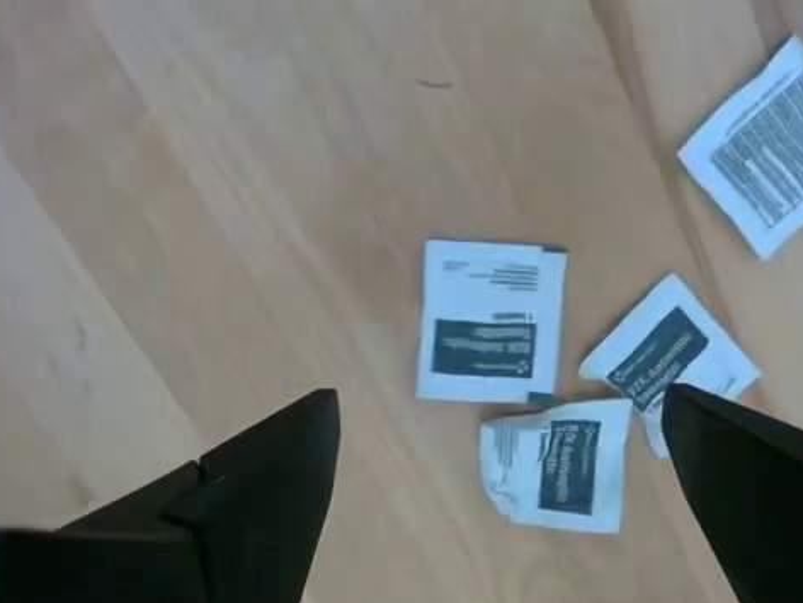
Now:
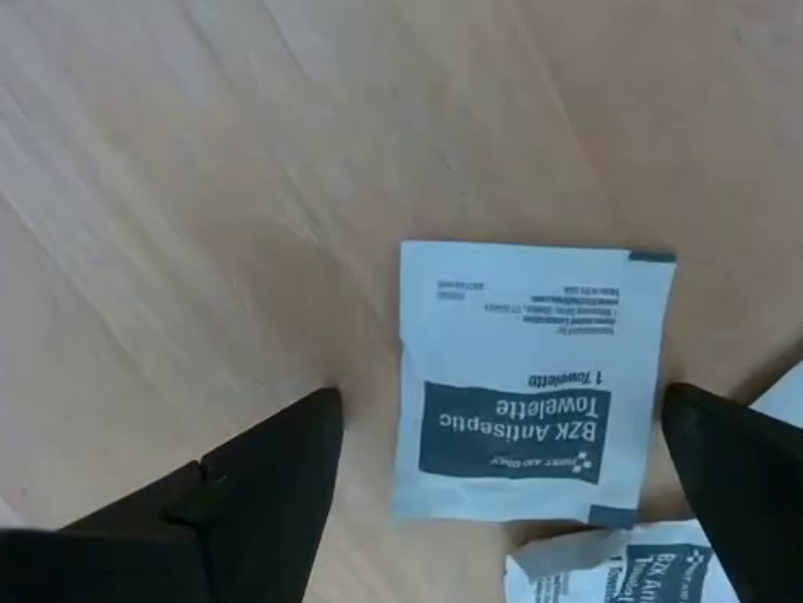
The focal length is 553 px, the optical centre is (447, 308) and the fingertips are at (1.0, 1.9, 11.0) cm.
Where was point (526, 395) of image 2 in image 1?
[491, 325]
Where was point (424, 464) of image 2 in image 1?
[434, 367]
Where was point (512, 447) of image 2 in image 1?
[483, 356]
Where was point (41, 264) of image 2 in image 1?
[225, 250]
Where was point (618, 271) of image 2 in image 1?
[537, 257]
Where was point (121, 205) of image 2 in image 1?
[276, 218]
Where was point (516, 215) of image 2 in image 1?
[484, 227]
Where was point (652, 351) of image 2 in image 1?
[557, 301]
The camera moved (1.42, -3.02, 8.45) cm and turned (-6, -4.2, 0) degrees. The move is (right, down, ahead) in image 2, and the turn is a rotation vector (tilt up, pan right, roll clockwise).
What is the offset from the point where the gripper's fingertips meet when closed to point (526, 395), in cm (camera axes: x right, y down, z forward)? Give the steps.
In image 1: (491, 325)
Lens distortion: small
Corrected for the turn = (491, 325) rotated by (6, 4.2, 0) degrees = (532, 267)
Disparity in y = 267 - 395 = -128 px
Pixels from centre = 267 - 308 = -41 px
Depth = (focal length × move down - pixels from centre × move ahead) / disparity = (553 × (-3.02) - (-41) × 8.45) / (-128) = (-1670.06 - (-346.45)) / (-128) = -1323.61 / (-128) = 10.3 cm
Right of the camera = (x - centre x) × depth / focal length = (526 - 447) × 10.3 / 553 = 1.5 cm
Down from the camera = (y - centre y) × depth / focal length = (395 - 308) × 10.3 / 553 = 1.6 cm
Offset = (right, down, depth) - fingertips = (1.5, 1.6, 10.3) - (1.0, 1.9, 11.0) = (0.5, -0.3, -0.7) cm
Would the fingertips close on that exact spot? yes
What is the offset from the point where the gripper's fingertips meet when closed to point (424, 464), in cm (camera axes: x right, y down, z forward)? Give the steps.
In image 1: (434, 367)
Lens distortion: small
Corrected for the turn = (434, 367) rotated by (6, 4.2, 0) degrees = (475, 309)
Disparity in y = 309 - 464 = -155 px
Pixels from centre = 309 - 308 = 1 px
Depth = (focal length × move down - pixels from centre × move ahead) / disparity = (553 × (-3.02) - 1 × 8.45) / (-155) = (-1670.06 - 8.45) / (-155) = -1678.51 / (-155) = 10.8 cm
Right of the camera = (x - centre x) × depth / focal length = (424 - 447) × 10.8 / 553 = -0.4 cm
Down from the camera = (y - centre y) × depth / focal length = (464 - 308) × 10.8 / 553 = 3.0 cm
Offset = (right, down, depth) - fingertips = (-0.4, 3.0, 10.8) - (1.0, 1.9, 11.0) = (-1.4, 1.1, -0.2) cm
Would the fingertips close on that exact spot? maybe
